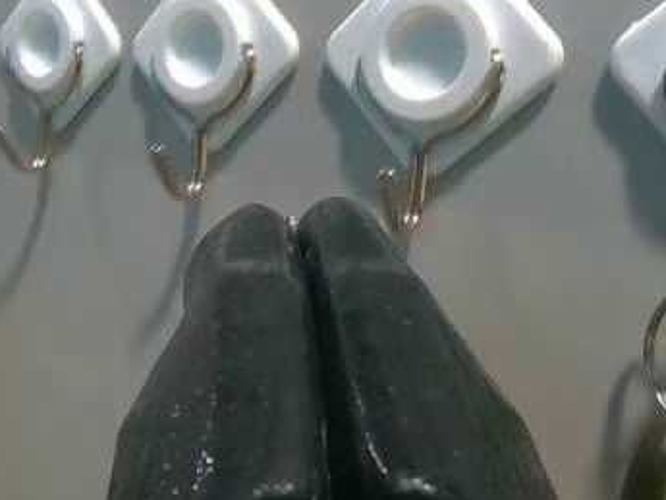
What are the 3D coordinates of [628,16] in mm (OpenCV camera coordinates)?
(55, -44, 152)

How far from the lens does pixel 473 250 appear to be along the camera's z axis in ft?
0.565

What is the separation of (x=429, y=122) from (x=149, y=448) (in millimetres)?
120

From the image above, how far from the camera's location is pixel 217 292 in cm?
7.5

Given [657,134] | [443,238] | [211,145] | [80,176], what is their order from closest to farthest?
[657,134]
[443,238]
[211,145]
[80,176]

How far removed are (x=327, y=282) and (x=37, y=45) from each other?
0.182 m

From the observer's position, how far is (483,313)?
0.173 m

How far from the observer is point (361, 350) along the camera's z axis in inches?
2.67

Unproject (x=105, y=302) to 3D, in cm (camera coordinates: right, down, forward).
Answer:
(-6.9, 1.6, 23.3)

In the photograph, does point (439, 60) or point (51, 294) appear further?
point (51, 294)

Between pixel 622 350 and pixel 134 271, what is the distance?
13.1cm

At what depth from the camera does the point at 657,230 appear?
154 mm

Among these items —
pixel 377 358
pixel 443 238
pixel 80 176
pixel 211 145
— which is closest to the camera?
pixel 377 358

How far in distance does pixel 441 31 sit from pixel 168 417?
0.123 meters

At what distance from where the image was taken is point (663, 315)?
15.5 centimetres

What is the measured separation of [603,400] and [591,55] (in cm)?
6.8

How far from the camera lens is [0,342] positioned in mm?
264

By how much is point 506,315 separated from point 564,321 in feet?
0.038

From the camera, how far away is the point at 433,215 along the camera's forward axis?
0.175 meters

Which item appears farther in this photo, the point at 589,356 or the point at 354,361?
the point at 589,356

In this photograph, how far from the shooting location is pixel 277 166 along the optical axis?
0.194 metres

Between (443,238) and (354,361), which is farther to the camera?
(443,238)

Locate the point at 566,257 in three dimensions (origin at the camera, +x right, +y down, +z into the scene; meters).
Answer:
(0.046, 0.001, 0.163)
